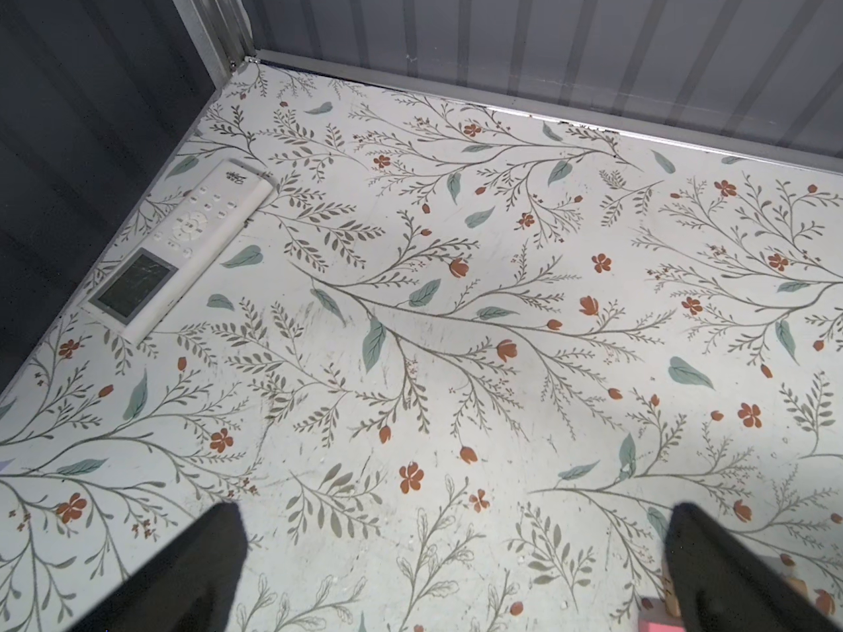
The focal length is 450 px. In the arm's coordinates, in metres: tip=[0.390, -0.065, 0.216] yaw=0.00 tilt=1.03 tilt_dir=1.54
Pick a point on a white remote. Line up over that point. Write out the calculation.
White remote: pixel (186, 241)
Spot straight below the gripper: (438, 555)
Error right in the image ≈ -0.200 m
Error up in the image ≈ 0.197 m
Image right, in the arm's axes = (cos(yaw), sin(yaw)) = (cos(0.00), sin(0.00)) = (1.000, 0.000)
Image up, in the arm's axes = (-sin(yaw), cos(yaw)) = (0.000, 1.000)
Move = error right × image right + error up × image up = -0.200 × (1.000, 0.000) + 0.197 × (0.000, 1.000) = (-0.200, 0.197) m
Goal = tip + move = (0.390, -0.065) + (-0.200, 0.197) = (0.190, 0.132) m
Distance to move = √((-0.200)² + 0.197²) = 0.281 m
Lined up already (within 0.02 m)? 0.281 ≥ 0.02, so no
